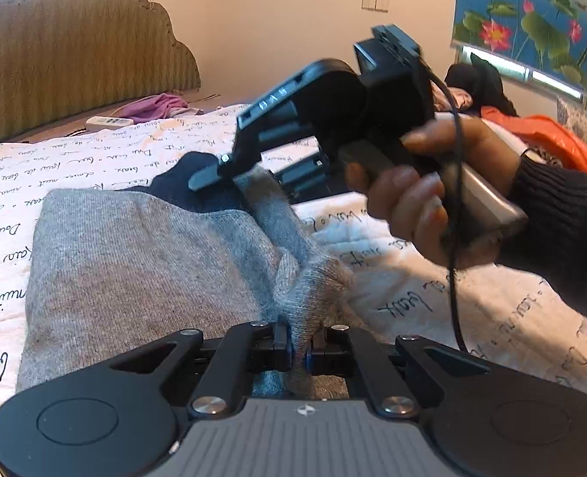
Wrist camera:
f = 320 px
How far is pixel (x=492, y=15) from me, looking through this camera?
Around 56 inches.
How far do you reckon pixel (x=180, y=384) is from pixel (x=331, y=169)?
8 inches
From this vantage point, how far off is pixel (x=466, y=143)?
I'd estimate 7 inches.
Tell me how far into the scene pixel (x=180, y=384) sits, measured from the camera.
Roughly 3 inches.
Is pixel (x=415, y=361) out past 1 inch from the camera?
yes
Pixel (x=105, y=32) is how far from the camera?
It's 41 inches away.
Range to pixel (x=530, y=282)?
About 10 inches from the camera.
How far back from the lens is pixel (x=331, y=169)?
The camera is 9 inches from pixel (x=331, y=169).
